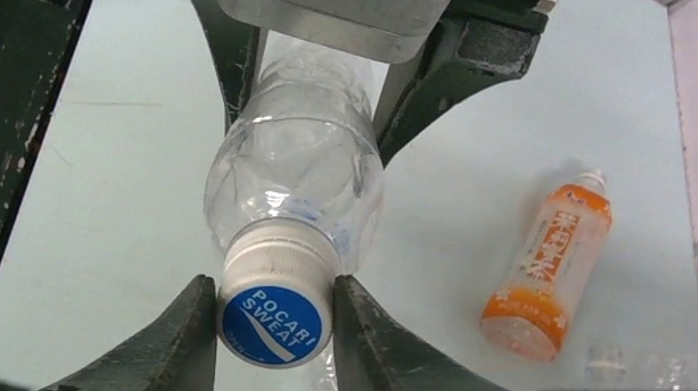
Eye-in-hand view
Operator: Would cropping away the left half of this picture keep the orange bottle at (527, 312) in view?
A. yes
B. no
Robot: A
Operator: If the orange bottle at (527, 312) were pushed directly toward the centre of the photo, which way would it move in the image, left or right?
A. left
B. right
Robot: A
